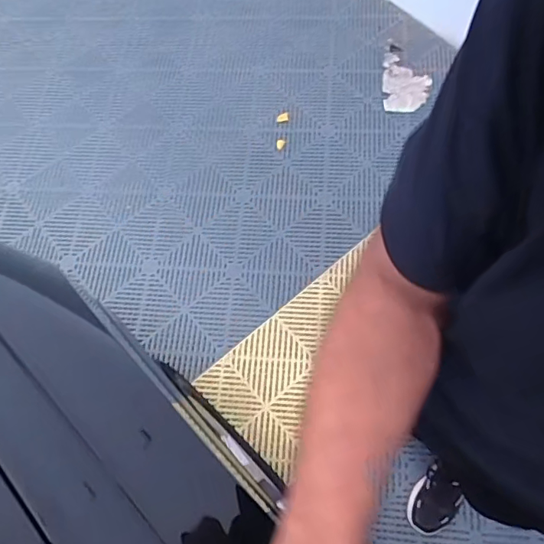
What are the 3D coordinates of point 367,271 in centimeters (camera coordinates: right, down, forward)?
(7.4, -0.1, 38.0)

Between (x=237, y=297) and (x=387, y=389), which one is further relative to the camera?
(x=237, y=297)

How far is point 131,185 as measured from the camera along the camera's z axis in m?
1.680

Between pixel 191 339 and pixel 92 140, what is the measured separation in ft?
2.685

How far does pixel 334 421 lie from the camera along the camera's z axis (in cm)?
36.4

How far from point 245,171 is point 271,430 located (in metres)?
0.847

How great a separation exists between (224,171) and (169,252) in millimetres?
341

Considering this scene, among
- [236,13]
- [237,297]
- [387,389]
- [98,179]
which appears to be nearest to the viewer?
[387,389]

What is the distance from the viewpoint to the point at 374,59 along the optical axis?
5.797 ft

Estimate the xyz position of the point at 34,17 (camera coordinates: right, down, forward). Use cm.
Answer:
(-92.8, -99.3, 193.4)

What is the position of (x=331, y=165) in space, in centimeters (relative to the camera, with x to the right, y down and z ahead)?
(20.0, -35.6, 165.5)

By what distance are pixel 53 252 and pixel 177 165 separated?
19.51 inches

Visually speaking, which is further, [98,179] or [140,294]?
[98,179]

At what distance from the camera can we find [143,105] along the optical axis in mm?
1780

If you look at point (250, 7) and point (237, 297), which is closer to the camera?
point (237, 297)

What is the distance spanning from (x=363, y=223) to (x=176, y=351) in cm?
70.2

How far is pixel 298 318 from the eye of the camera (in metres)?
1.479

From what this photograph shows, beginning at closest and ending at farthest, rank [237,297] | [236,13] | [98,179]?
[237,297]
[98,179]
[236,13]

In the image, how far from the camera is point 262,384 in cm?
141.6

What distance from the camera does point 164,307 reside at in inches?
59.96

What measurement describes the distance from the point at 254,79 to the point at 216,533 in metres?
1.525

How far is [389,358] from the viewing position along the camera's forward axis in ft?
1.198

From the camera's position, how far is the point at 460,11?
1.875 meters
